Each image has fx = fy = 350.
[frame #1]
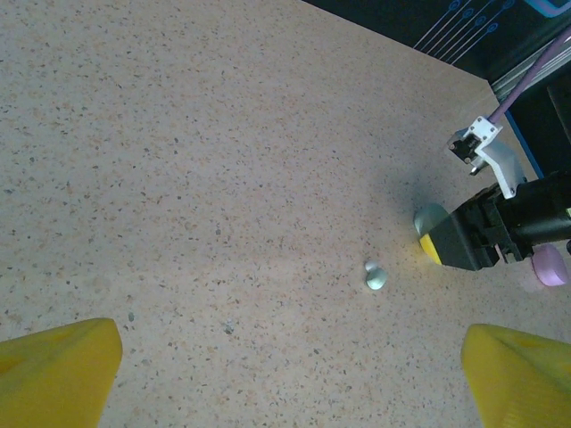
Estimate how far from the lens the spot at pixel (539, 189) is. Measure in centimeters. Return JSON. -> {"result_cm": 29.0}
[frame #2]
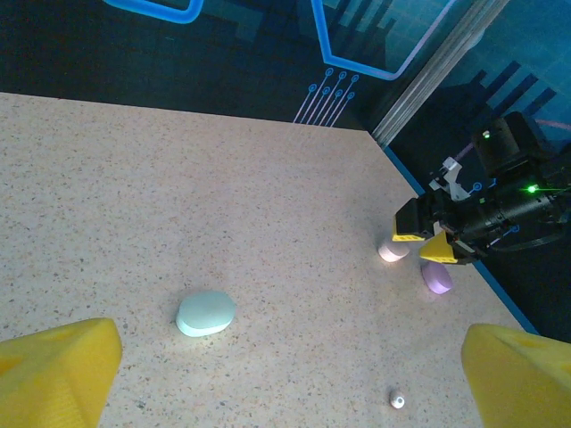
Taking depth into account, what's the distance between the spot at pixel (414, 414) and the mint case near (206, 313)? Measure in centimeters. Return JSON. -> {"result_cm": 27.9}
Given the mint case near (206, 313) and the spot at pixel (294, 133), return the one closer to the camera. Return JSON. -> {"result": "mint case near (206, 313)"}
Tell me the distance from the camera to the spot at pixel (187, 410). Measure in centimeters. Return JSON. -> {"result_cm": 30.9}
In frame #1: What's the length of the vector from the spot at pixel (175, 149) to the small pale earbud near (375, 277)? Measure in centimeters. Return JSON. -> {"result_cm": 20.4}
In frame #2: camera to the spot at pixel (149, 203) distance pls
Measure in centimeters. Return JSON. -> {"result_cm": 43.6}
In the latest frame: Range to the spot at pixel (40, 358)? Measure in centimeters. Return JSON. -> {"result_cm": 6.7}
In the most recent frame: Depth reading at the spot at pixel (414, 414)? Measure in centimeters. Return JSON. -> {"result_cm": 41.2}
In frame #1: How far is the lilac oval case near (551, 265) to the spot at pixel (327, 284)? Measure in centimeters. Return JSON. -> {"result_cm": 37.1}
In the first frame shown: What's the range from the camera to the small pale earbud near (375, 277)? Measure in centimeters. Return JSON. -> {"result_cm": 31.4}
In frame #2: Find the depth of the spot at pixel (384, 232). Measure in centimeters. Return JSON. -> {"result_cm": 62.7}
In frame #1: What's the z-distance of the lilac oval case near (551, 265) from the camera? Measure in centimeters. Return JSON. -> {"result_cm": 47.0}
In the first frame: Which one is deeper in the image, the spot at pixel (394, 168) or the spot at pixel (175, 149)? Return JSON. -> {"result": "spot at pixel (394, 168)"}
